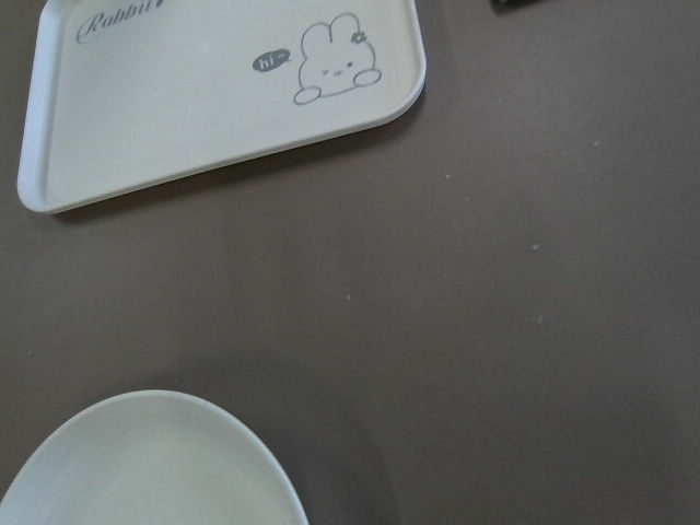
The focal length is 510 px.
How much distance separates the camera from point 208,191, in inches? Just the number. 13.2
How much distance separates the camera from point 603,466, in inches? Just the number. 8.9
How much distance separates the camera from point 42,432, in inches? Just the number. 12.4
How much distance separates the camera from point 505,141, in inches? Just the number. 11.3
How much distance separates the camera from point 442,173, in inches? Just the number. 11.5
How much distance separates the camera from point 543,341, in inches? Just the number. 9.8
